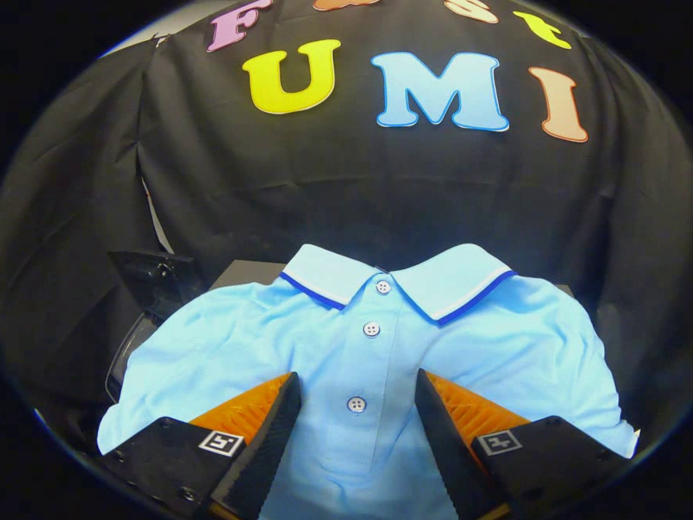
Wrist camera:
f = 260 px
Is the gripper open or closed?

The gripper is open.

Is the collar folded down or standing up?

The collar is folded down.

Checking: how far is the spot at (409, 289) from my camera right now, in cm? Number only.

17.8

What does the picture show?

A light blue polo shirt lies in front of a two-fingered gripper, with a black cloth hung with colourful letters behind it.

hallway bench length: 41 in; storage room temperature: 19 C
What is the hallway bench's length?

41 in

